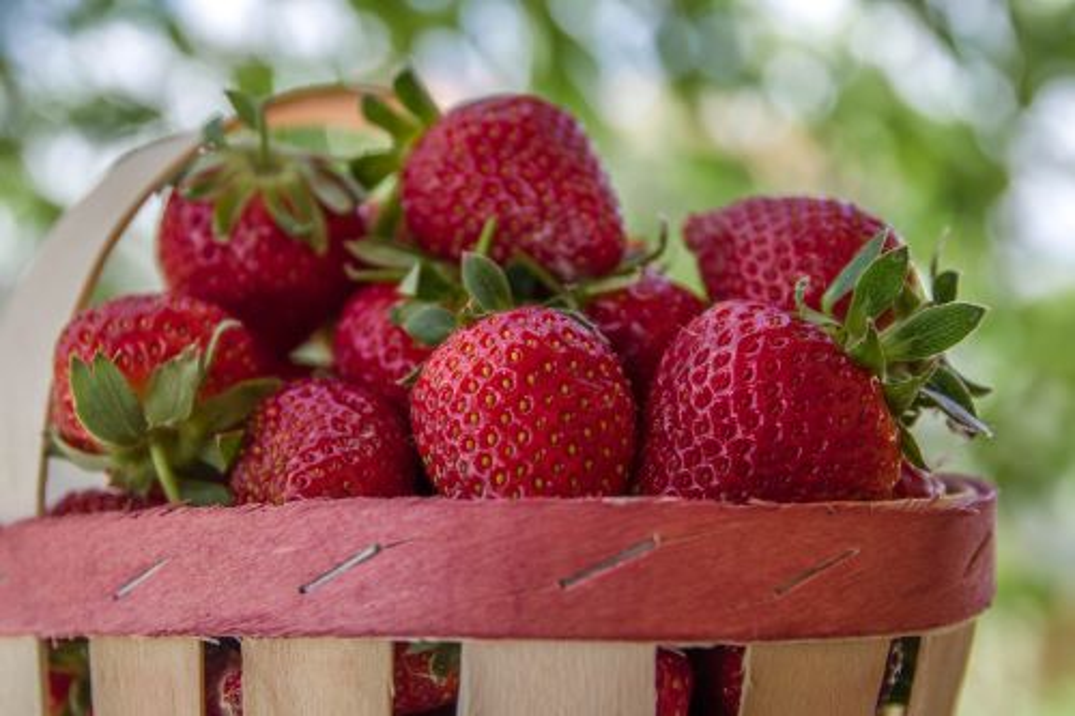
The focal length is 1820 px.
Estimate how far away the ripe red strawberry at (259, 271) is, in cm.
32.3
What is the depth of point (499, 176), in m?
0.306
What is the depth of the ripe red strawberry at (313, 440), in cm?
27.4
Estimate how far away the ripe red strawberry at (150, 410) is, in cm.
28.4
